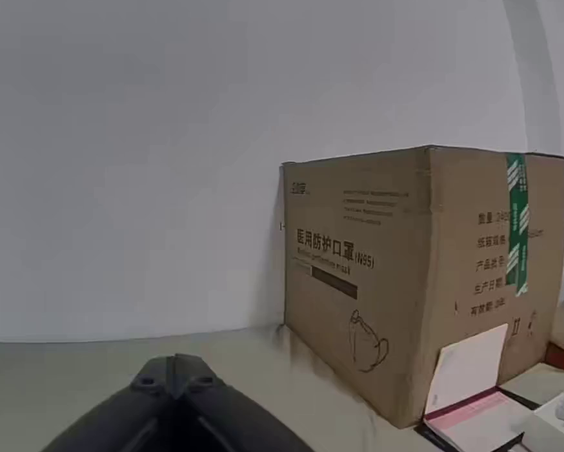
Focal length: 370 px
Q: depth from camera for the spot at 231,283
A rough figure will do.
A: 43 inches.
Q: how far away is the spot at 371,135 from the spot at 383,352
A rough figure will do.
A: 30 inches.
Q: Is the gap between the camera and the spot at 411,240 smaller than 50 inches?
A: Yes.
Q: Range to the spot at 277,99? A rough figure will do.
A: 43 inches.
